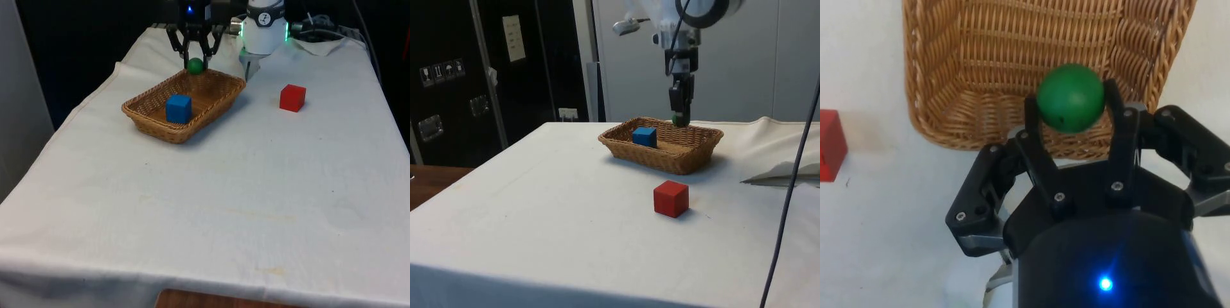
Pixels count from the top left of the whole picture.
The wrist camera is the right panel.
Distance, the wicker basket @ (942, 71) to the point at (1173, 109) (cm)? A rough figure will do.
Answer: 19 cm.
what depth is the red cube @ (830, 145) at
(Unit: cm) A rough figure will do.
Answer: 36 cm.
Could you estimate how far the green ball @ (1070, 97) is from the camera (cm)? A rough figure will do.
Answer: 20 cm.
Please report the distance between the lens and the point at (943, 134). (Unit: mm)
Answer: 321 mm.
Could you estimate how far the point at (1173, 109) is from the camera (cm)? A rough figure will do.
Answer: 18 cm.
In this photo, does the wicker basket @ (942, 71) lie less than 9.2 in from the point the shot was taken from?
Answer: No.
